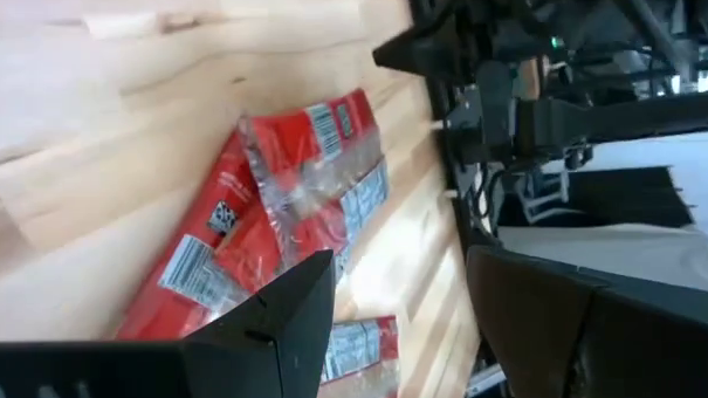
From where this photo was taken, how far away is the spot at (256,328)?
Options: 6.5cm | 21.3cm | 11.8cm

6.5cm

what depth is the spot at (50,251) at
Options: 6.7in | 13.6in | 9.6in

6.7in

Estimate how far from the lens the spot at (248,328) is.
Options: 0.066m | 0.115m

0.066m

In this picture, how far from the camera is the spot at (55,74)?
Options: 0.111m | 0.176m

0.176m

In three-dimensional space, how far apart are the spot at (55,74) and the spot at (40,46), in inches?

0.5in

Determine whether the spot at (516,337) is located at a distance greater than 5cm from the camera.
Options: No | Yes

Yes

